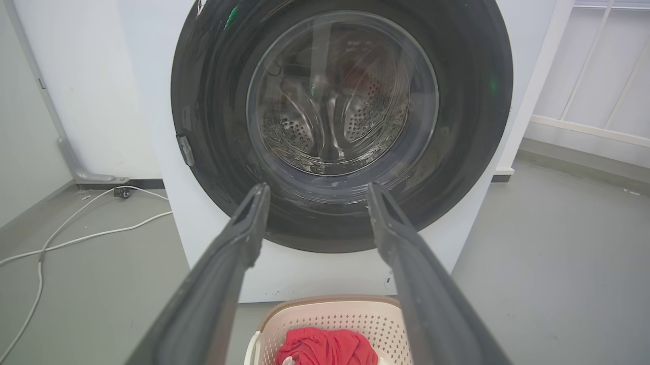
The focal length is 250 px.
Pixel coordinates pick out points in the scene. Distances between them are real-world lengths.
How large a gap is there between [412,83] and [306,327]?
1.661 feet

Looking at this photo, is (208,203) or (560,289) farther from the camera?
(560,289)

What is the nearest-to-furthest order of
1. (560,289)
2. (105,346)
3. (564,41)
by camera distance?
(105,346), (560,289), (564,41)

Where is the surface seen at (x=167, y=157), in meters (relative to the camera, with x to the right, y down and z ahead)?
(-0.253, -0.030, 0.406)

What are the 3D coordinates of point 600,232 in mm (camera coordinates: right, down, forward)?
(1077, 220, 904)

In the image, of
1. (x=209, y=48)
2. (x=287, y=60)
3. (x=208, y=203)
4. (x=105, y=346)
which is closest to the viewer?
(x=209, y=48)

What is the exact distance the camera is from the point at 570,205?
106.7 centimetres

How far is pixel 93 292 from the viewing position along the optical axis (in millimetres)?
652

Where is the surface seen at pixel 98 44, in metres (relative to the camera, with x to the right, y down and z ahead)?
(-0.755, -0.445, 0.808)

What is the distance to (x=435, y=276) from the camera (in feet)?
0.200

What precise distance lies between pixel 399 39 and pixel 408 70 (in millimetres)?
53

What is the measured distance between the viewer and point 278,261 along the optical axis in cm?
54.0

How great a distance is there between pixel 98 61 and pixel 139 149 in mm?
341

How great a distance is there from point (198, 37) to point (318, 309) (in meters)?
0.502

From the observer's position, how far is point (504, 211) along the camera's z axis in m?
1.020

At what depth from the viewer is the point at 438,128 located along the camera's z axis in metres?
0.403

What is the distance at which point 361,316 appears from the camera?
51.3 cm

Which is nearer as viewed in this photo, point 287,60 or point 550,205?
point 287,60

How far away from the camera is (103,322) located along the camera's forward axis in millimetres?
584

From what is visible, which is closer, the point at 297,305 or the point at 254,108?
the point at 254,108

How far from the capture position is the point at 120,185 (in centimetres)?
104.2

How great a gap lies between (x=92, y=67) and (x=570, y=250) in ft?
5.869

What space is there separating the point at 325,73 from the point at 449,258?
0.499 metres
